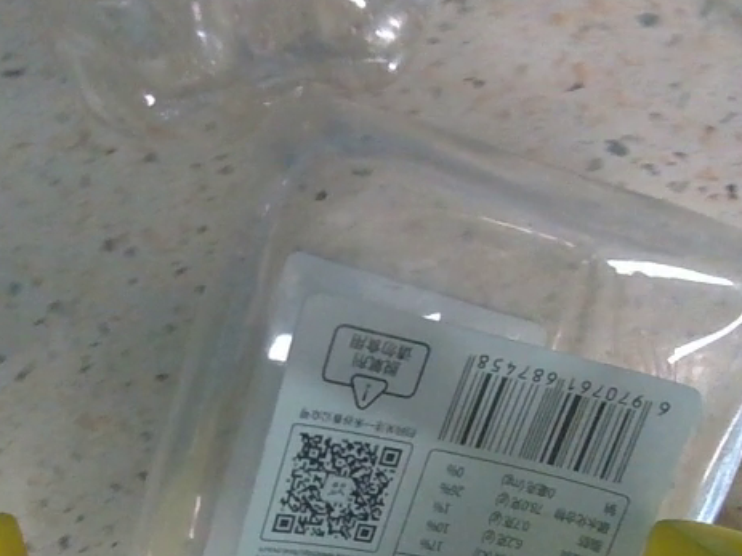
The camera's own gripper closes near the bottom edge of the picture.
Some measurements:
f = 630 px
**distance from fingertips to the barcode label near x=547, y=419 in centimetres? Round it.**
around 4 cm

